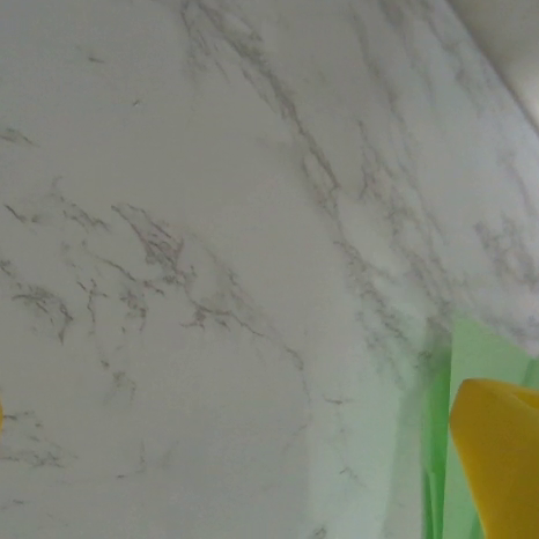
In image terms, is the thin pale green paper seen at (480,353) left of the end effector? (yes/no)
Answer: No
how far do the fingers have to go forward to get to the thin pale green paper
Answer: Approximately 19.9 cm
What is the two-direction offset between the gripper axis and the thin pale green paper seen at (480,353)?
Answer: 19.4 cm to the right, 15.9 cm down
